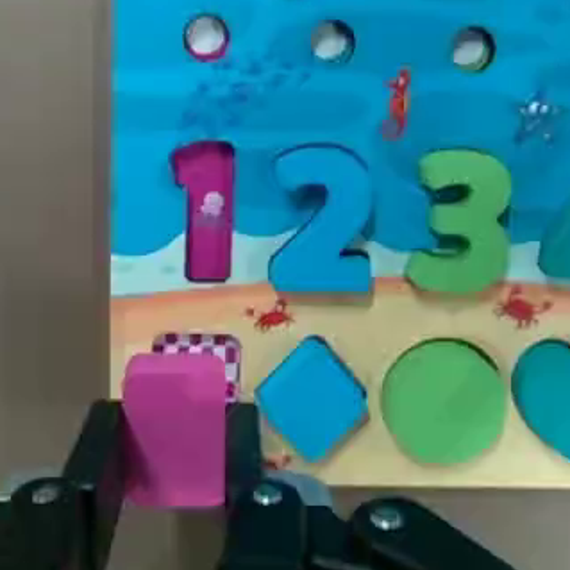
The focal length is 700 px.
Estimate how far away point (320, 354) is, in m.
0.202
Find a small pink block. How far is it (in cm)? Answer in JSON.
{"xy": [172, 392], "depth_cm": 14.9}
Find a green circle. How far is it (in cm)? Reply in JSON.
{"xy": [444, 392], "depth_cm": 20.4}
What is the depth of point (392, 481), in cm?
21.1
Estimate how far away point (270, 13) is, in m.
0.192
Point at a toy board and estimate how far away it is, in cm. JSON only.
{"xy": [447, 88], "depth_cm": 19.7}
